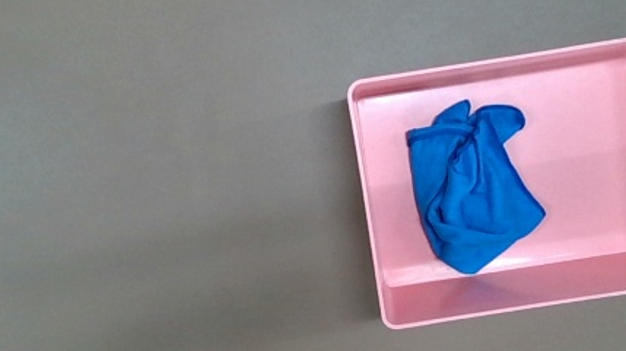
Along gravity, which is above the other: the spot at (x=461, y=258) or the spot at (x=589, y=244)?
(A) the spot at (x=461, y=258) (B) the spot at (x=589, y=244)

(A)

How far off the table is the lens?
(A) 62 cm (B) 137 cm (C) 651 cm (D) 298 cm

(A)

